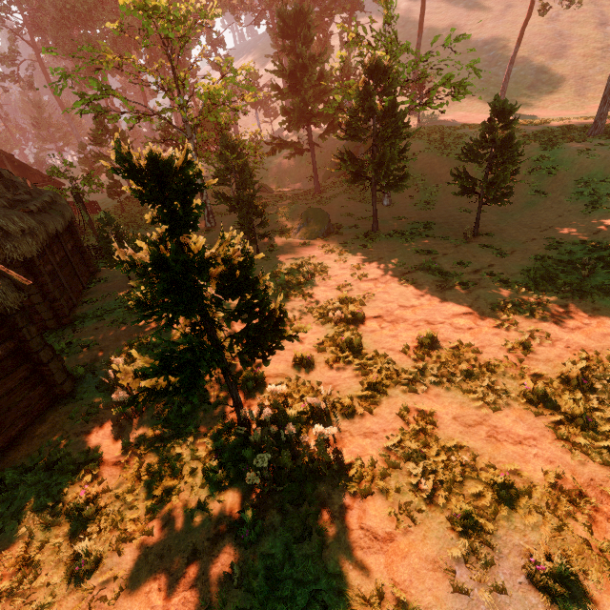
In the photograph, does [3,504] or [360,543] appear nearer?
[360,543]

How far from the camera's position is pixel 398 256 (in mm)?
15234

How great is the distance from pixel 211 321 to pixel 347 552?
4.53 m

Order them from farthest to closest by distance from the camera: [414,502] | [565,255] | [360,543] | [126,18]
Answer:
[126,18] → [565,255] → [414,502] → [360,543]

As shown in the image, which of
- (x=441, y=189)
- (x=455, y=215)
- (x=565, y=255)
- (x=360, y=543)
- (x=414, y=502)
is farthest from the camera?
(x=441, y=189)

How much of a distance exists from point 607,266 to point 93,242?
1164 inches

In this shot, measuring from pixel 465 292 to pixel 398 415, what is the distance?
6.70 metres

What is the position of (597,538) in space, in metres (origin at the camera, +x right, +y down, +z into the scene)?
(4.57, 3.64, 4.77)

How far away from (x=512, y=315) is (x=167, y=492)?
1092 centimetres

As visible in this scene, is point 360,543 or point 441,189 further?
point 441,189

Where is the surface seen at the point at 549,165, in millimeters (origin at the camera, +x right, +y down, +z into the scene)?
(15868, -9063, 19797)

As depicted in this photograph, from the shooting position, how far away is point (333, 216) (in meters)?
22.5

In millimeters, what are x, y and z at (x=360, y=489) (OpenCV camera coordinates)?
(1045, 3456, 5715)

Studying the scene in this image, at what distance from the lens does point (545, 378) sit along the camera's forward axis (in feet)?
24.9

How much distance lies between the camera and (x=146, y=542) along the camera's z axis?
18.0ft

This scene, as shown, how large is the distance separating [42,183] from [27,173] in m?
1.26

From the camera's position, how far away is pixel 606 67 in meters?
37.1

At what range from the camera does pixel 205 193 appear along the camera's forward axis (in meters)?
22.2

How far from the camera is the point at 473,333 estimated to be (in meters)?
9.44

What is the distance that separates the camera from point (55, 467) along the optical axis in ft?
21.7

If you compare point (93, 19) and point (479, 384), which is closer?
point (479, 384)

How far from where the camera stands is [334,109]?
19844 millimetres

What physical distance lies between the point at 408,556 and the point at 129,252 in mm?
6600
